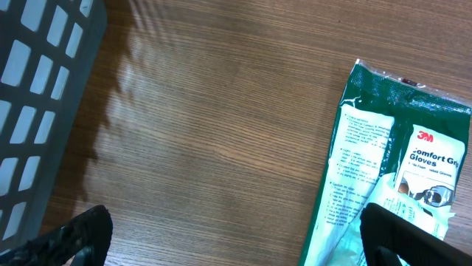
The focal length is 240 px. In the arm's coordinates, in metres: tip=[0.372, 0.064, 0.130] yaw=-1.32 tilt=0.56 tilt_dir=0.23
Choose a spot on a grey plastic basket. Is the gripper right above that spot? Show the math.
Grey plastic basket: pixel (51, 29)
Where the gripper would land: (233, 182)
Error right in the picture ≈ -0.127 m
Error up in the picture ≈ 0.111 m
Picture right, in the arm's axes = (cos(yaw), sin(yaw)) = (cos(-1.32), sin(-1.32)) = (0.248, -0.969)
Picture up, in the arm's axes = (-sin(yaw), cos(yaw)) = (0.969, 0.248)
Move = error right × picture right + error up × picture up = -0.127 × (0.248, -0.969) + 0.111 × (0.969, 0.248) = (0.076, 0.151) m
Target = tip + move = (0.372, 0.064) + (0.076, 0.151) = (0.448, 0.215) m
Distance to move = √(0.076² + 0.151²) = 0.169 m
Lined up (within 0.02 m)? 0.169 ≥ 0.02, so no
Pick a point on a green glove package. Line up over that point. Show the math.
Green glove package: pixel (400, 137)
Where the gripper would land: (233, 182)
Error right in the picture ≈ 0.162 m
Error up in the picture ≈ 0.045 m
Picture right, in the arm's axes = (cos(yaw), sin(yaw)) = (cos(-1.32), sin(-1.32)) = (0.248, -0.969)
Picture up, in the arm's axes = (-sin(yaw), cos(yaw)) = (0.969, 0.248)
Move = error right × picture right + error up × picture up = 0.162 × (0.248, -0.969) + 0.045 × (0.969, 0.248) = (0.084, -0.146) m
Target = tip + move = (0.372, 0.064) + (0.084, -0.146) = (0.456, -0.082) m
Distance to move = √(0.084² + (-0.146)²) = 0.168 m
Lined up before the move (within 0.02 m)? 0.168 ≥ 0.02, so no
